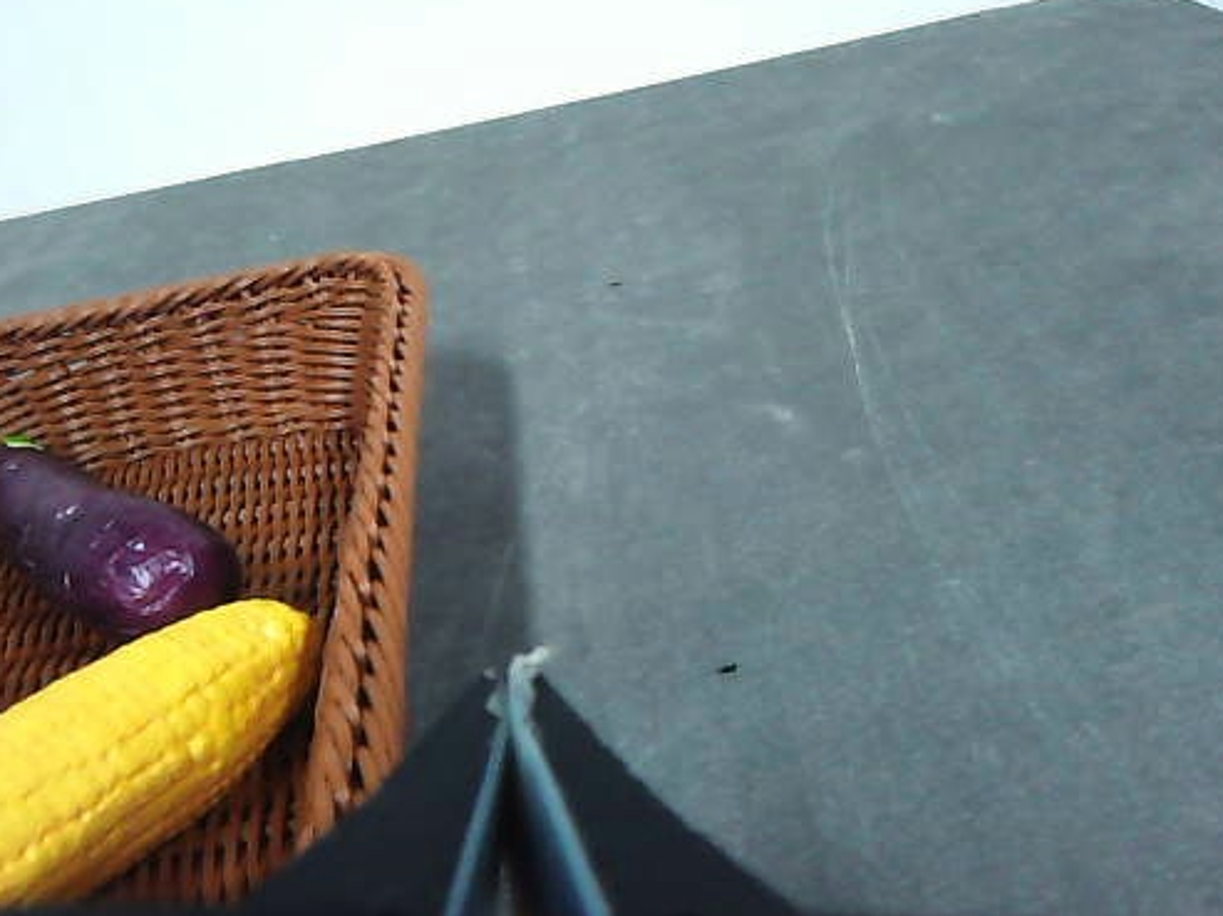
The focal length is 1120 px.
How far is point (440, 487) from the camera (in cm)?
38.3
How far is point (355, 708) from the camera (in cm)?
21.1
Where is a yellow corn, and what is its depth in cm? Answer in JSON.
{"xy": [70, 783], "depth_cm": 21.9}
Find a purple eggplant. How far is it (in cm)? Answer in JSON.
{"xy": [125, 559], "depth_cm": 28.2}
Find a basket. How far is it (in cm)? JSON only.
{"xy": [251, 398], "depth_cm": 40.4}
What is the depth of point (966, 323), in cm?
40.7
